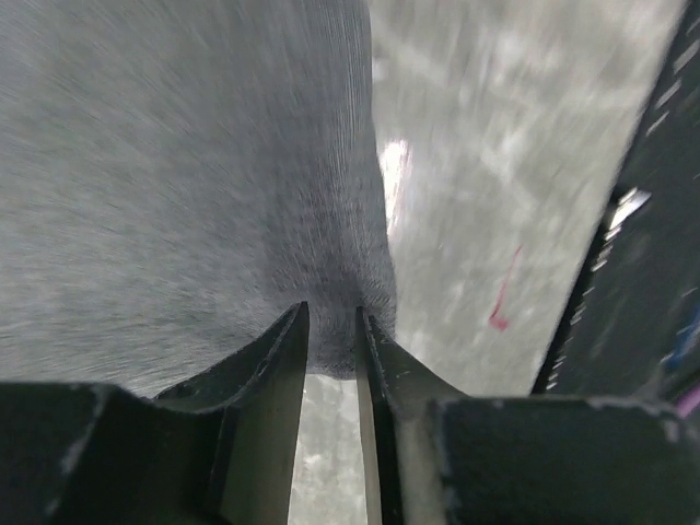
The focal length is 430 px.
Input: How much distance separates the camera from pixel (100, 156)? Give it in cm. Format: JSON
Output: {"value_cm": 15}
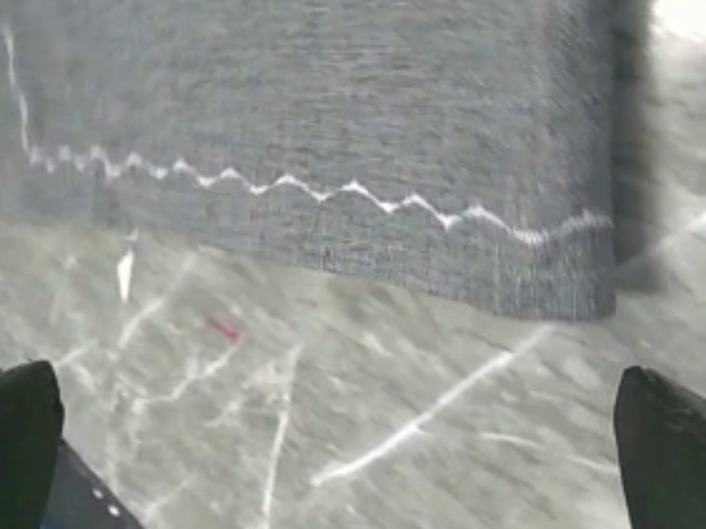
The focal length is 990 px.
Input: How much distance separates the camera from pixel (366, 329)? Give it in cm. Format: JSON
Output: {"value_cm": 27}
